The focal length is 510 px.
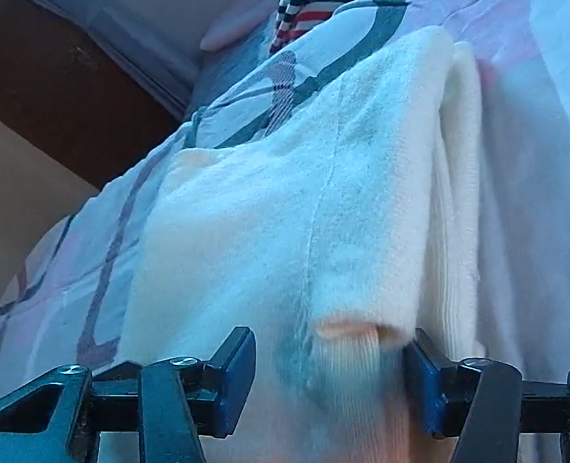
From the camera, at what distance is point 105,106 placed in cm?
227.3

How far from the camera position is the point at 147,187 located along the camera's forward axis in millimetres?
501

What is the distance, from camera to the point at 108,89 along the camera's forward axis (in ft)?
7.208

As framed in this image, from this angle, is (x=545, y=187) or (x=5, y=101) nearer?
(x=545, y=187)

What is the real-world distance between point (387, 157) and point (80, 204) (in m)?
2.803

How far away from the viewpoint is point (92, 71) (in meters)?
2.127

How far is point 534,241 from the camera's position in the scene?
0.152 meters

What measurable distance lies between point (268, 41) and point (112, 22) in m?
0.840

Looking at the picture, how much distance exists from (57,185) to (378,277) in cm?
282.7

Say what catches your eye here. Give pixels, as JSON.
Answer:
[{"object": "cloth", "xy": [356, 360]}]

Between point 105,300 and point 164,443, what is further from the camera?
point 105,300

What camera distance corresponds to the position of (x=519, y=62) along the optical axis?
19.8 centimetres

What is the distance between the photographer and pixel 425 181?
0.140 meters

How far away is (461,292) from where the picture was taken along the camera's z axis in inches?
5.36

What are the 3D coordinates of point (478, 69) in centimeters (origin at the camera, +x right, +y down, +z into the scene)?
(9.0, -7.6, 21.7)

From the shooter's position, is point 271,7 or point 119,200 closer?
point 119,200

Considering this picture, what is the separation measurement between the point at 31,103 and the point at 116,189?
214.1 cm

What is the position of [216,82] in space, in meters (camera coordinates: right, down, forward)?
(-0.217, -0.458, 1.521)
